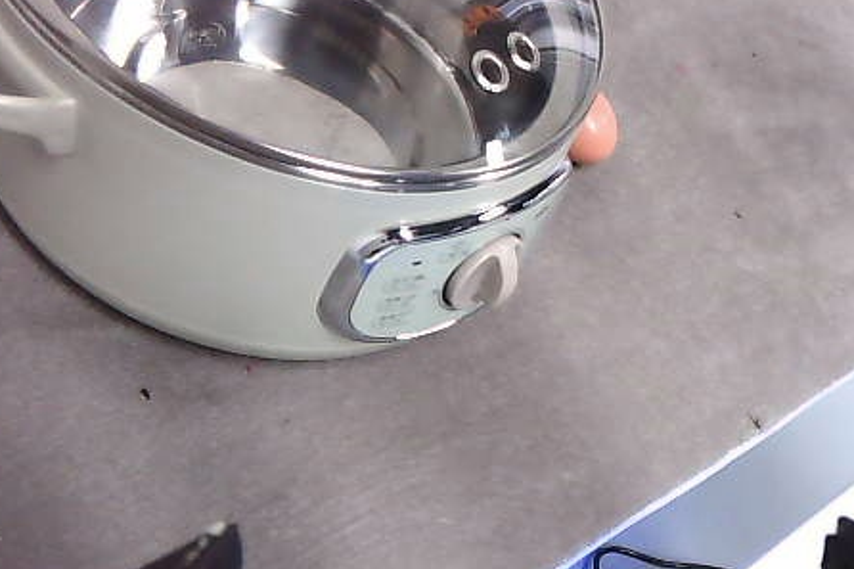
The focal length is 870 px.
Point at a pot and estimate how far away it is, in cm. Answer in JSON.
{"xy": [316, 48], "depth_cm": 45.9}
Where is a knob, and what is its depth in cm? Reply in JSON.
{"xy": [487, 276], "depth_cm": 35.9}
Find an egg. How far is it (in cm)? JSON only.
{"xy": [596, 148], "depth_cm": 54.3}
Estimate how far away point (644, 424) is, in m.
0.471
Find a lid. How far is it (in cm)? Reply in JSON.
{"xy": [376, 48], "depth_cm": 45.4}
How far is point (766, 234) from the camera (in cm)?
59.8
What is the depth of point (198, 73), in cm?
44.2
